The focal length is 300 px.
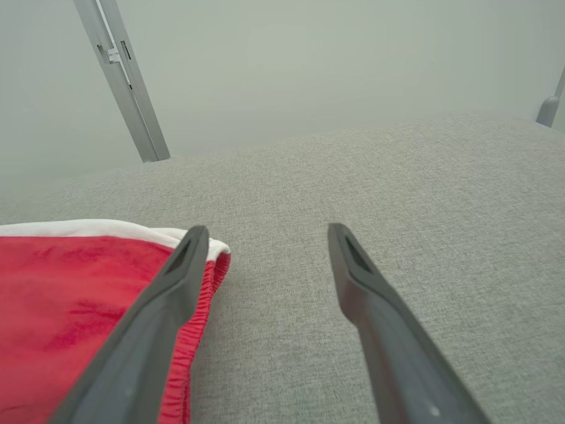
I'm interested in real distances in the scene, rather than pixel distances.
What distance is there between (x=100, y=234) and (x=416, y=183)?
285 millimetres

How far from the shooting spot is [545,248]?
217mm

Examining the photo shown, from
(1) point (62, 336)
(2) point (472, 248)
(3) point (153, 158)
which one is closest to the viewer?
(1) point (62, 336)

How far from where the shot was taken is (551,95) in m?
0.769

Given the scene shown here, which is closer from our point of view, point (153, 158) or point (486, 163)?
point (486, 163)

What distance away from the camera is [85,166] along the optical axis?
0.712m

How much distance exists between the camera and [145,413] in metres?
0.058

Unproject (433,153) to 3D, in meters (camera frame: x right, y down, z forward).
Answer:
(0.161, -0.062, 0.335)

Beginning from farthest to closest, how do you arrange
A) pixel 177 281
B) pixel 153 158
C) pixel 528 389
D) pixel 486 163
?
pixel 153 158 → pixel 486 163 → pixel 528 389 → pixel 177 281

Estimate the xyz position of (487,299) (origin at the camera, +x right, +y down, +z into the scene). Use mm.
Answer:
(123, 53, 190)

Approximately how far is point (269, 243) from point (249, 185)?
0.309 ft

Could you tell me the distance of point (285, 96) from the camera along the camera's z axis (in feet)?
2.235

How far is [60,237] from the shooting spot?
0.802 ft

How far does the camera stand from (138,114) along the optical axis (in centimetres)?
66.2

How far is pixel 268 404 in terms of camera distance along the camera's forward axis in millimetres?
154

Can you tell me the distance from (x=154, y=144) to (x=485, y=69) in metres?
0.792

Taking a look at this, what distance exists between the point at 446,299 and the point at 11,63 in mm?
846

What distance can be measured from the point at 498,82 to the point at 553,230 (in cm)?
67.0

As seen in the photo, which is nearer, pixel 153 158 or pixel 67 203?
pixel 67 203

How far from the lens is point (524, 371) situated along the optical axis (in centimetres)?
15.7

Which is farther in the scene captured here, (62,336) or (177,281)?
(62,336)

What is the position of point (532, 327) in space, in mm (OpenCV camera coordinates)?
(139, 64, 174)

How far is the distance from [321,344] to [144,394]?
13.4cm
